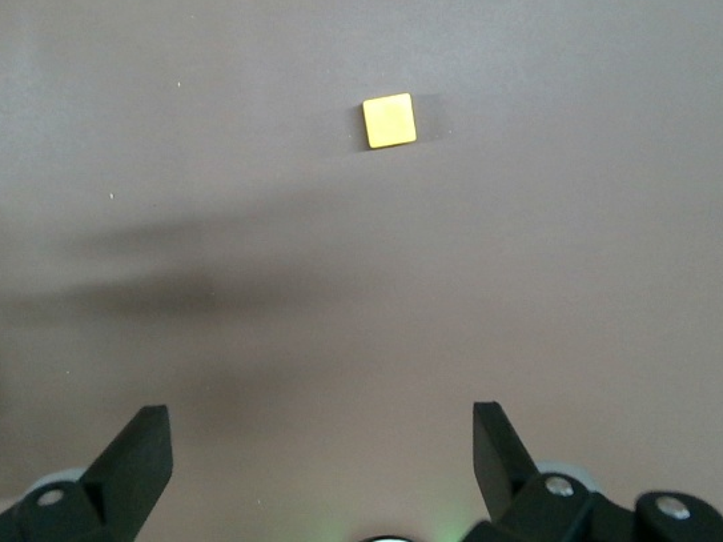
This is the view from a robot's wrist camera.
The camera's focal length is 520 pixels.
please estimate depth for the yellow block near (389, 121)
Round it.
54 cm.
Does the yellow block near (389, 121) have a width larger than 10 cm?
No.
